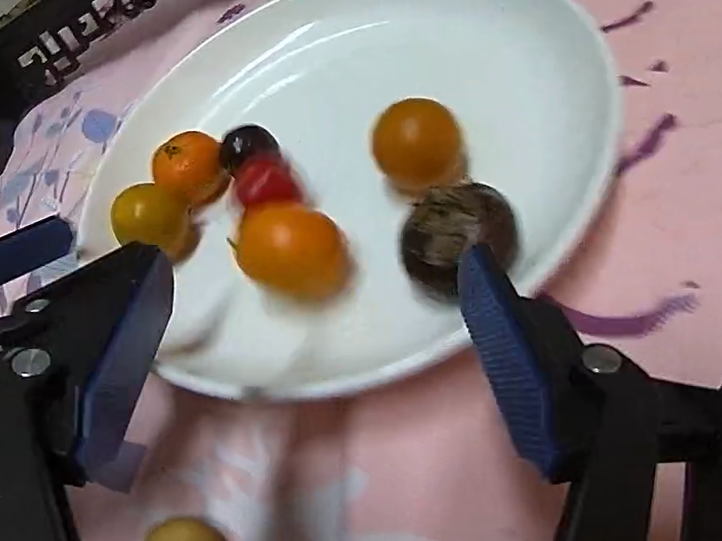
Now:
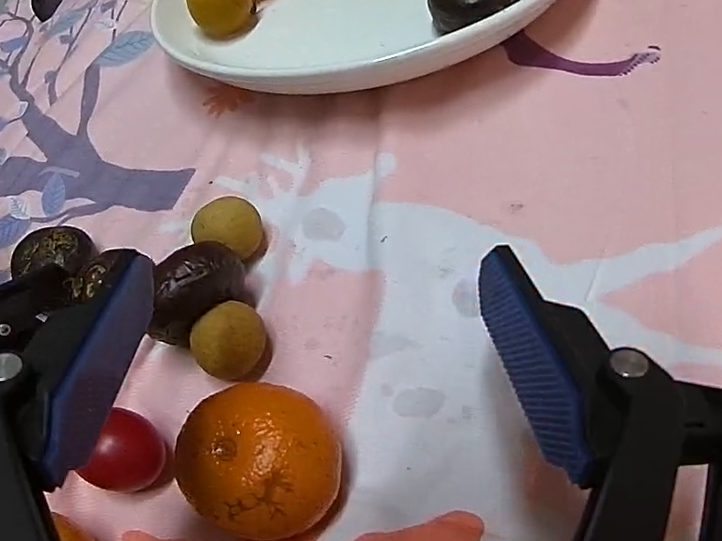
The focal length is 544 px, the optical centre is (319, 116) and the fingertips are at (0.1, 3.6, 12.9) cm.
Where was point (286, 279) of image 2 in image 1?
out of view
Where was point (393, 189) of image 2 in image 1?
[366, 517]
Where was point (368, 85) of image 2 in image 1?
[330, 396]
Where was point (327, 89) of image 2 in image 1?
[276, 396]
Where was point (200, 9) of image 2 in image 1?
[129, 233]
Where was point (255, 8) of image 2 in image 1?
[193, 224]
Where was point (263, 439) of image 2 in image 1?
out of view
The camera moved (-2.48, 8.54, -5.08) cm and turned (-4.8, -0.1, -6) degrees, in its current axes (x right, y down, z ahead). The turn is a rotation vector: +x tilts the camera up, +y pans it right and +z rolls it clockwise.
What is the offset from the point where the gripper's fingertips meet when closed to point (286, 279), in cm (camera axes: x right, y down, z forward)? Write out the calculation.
Match in image 1: out of view, so can't triangulate
Depth ≈ 18.5 cm
Right of the camera ≈ -1.2 cm
Down from the camera ≈ 5.7 cm
Offset = (right, down, depth) - fingertips = (-1.2, 5.7, 18.5) - (0.1, 3.6, 12.9) = (-1.3, 2.1, 5.6) cm
Between the fingers? no
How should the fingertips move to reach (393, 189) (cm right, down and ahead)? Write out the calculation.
Match in image 1: (366, 517)
Lens distortion: too large to triangulate
Depth ≈ 19.7 cm
Right of the camera = (x - centre x) · depth / focal length = (393 - 319) · 19.7 / 544 = 2.7 cm
Down from the camera = (y - centre y) · depth / focal length = (189 - 116) · 19.7 / 544 = 2.6 cm
Offset = (right, down, depth) - fingertips = (2.7, 2.6, 19.7) - (0.1, 3.6, 12.9) = (2.6, -1.0, 6.8) cm
Between the fingers? no
